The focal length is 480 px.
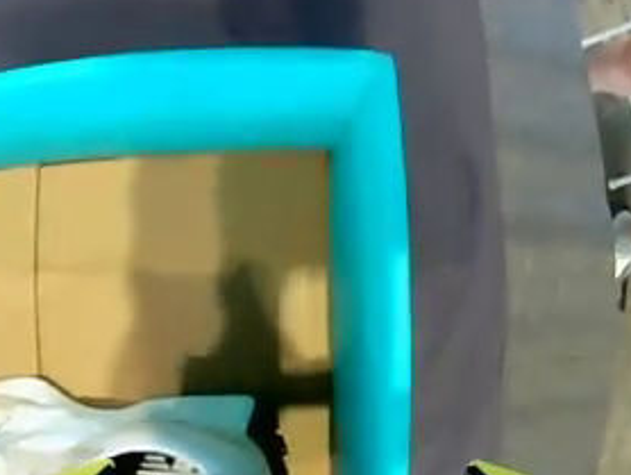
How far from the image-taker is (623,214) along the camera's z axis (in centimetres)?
117.9

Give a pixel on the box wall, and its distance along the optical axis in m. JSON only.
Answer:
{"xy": [371, 348], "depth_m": 0.220}

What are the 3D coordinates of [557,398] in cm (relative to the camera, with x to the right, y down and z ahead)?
(20.1, 12.7, 34.3)

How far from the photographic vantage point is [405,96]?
351 mm

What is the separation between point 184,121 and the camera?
0.851ft

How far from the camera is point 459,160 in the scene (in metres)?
0.350

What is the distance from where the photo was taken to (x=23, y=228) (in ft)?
0.989

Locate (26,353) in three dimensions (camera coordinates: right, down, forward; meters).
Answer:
(-0.206, 0.078, 0.291)

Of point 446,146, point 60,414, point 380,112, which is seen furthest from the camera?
point 446,146

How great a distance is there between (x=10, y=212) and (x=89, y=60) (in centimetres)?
17.9

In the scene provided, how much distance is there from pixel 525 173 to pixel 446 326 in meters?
0.139

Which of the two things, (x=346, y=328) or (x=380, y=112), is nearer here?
(x=380, y=112)

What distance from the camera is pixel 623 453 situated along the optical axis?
1.158 meters

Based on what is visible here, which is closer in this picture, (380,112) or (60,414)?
(380,112)

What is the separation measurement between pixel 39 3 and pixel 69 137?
172mm

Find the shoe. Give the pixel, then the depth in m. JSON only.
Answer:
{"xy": [60, 448], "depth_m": 0.203}

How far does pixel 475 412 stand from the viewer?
333 mm

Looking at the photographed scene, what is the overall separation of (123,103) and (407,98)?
212 millimetres

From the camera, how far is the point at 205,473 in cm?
20.4
